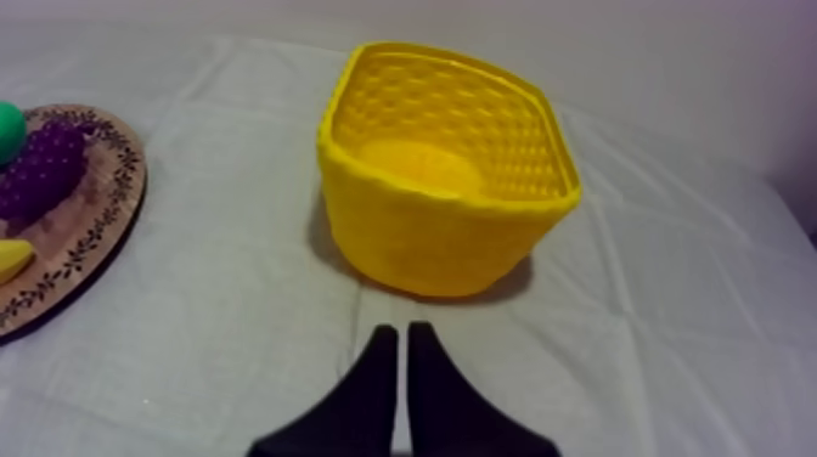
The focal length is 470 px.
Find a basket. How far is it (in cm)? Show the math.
Pixel: (438, 225)
Edge pixels: (316, 136), (566, 215)
Apparent span = √((566 - 316)² + (215 - 136)²) = 262 px
Real span ≈ 16.3 cm
Depth = focal length × real span / apparent span = 470 × 16.3 / 262 = 29.2 cm
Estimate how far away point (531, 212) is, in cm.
28.0
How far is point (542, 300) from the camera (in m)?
0.37
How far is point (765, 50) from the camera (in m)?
0.58
